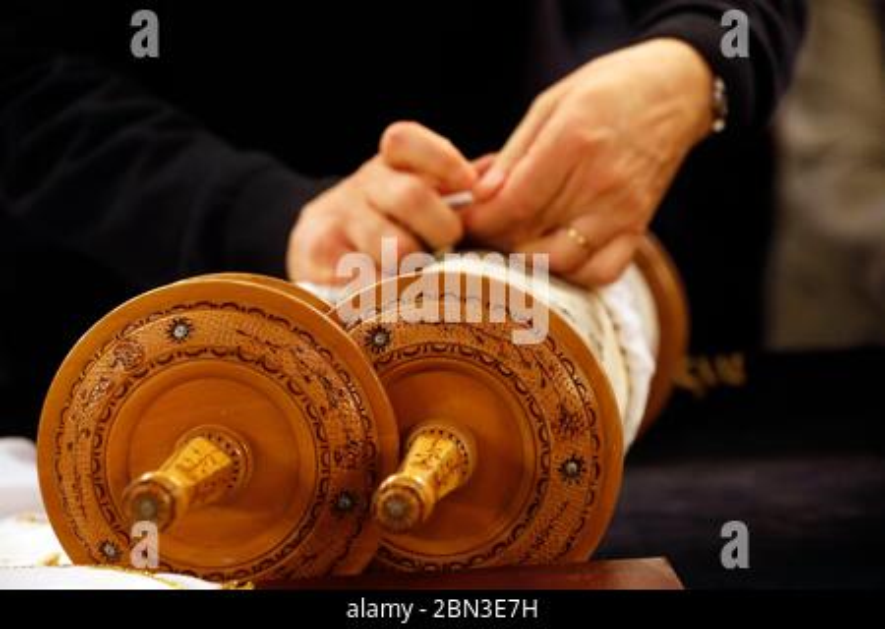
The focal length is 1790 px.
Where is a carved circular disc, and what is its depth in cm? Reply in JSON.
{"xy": [238, 394], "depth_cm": 87.2}
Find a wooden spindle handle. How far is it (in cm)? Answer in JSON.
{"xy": [189, 476], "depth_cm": 82.6}
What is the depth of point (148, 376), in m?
0.865
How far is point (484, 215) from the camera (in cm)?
111.5
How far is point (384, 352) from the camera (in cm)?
90.8
